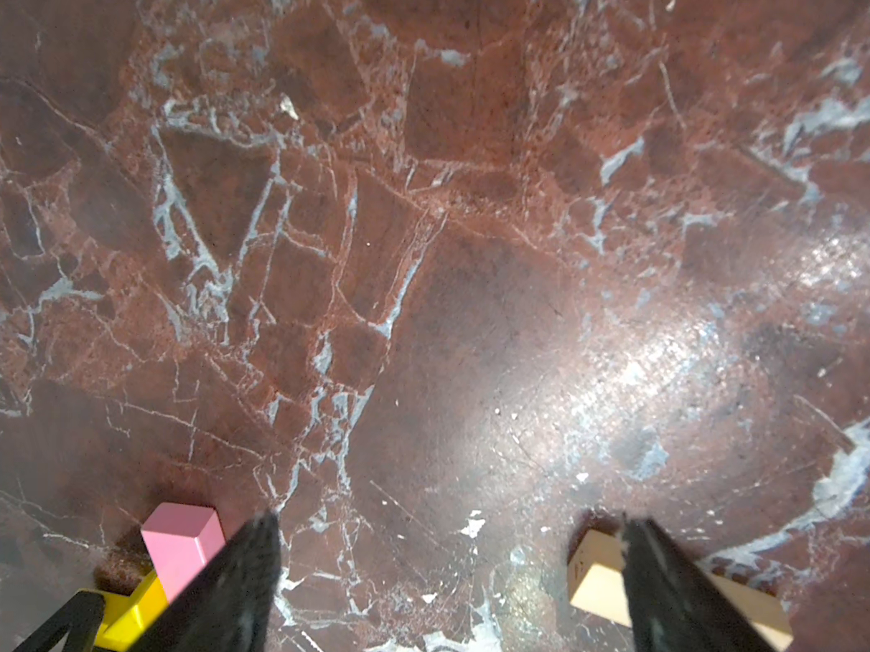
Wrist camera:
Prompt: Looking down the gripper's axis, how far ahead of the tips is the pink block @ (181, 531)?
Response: Roughly 0.083 m.

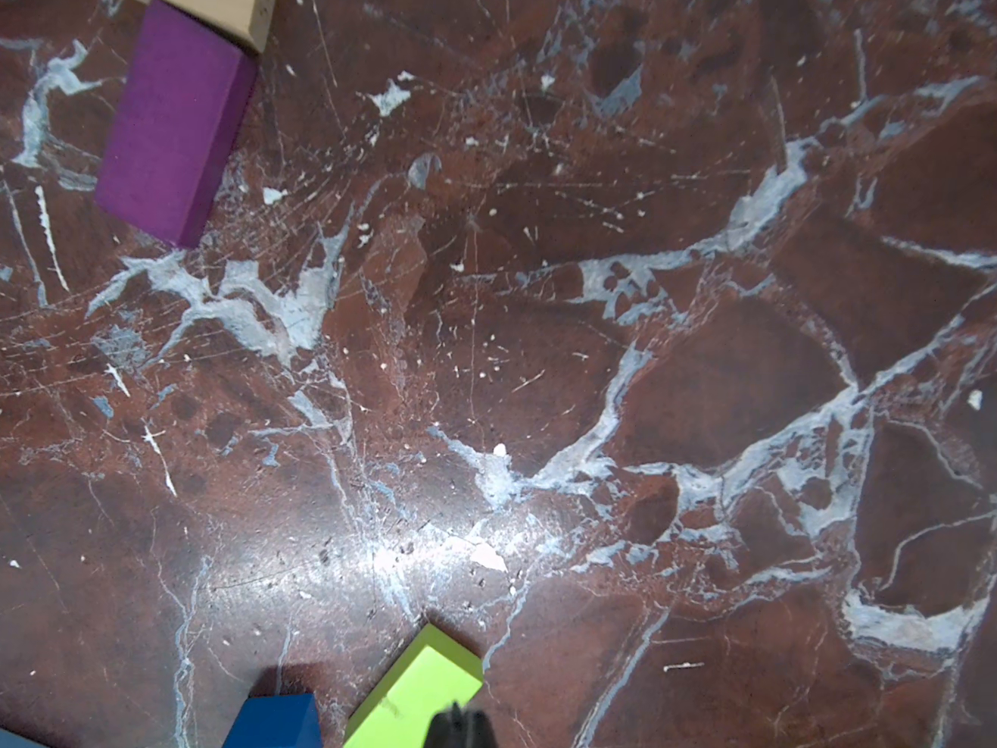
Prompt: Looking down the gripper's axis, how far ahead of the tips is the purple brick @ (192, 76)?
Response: Roughly 0.125 m.

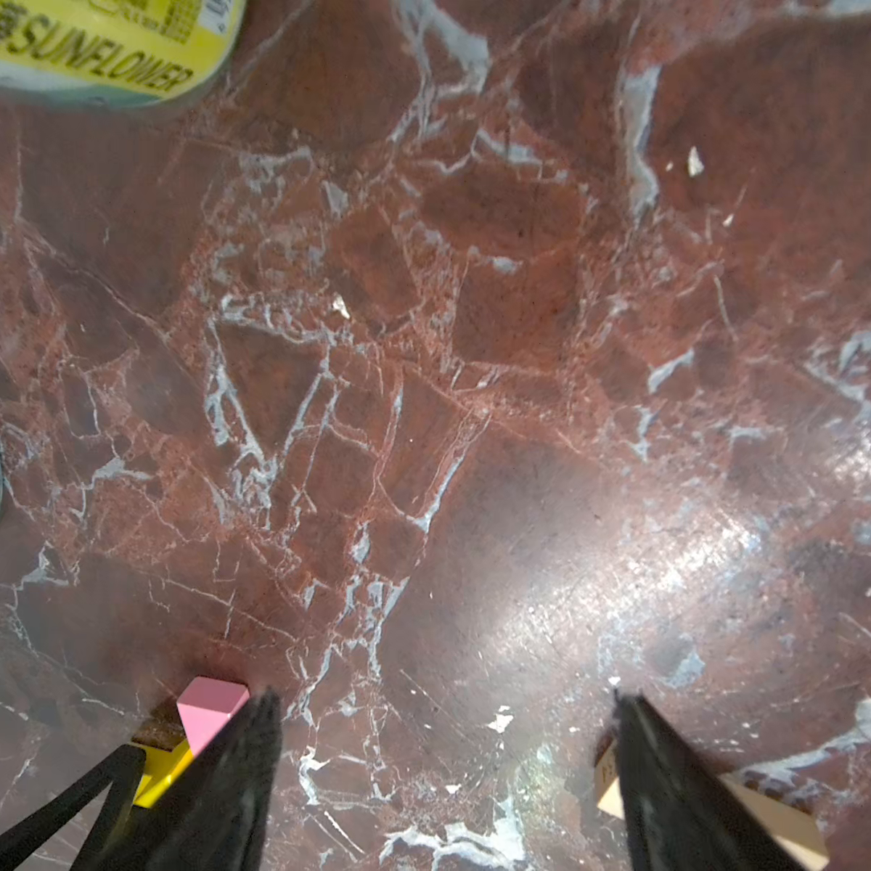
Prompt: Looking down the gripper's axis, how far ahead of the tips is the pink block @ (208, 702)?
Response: Roughly 0.092 m.

